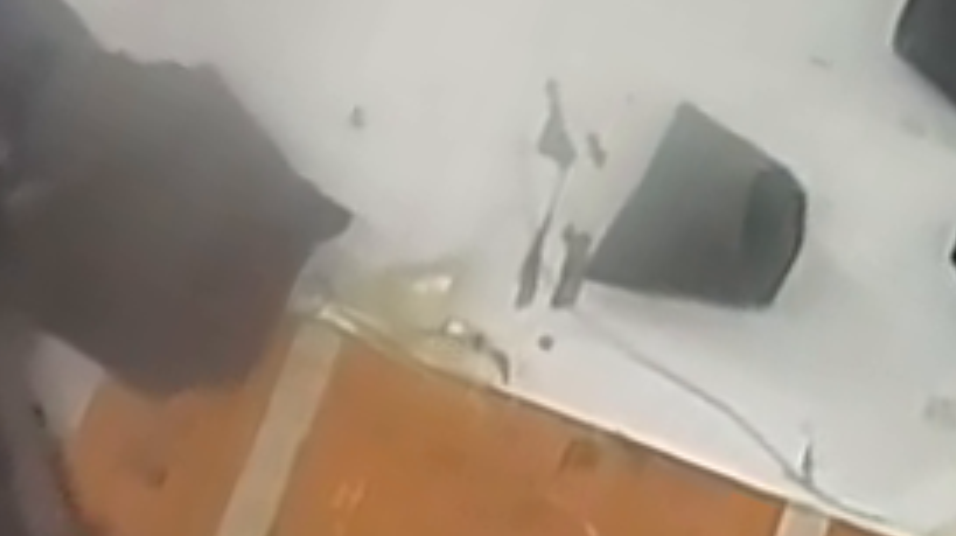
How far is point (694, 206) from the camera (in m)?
0.430
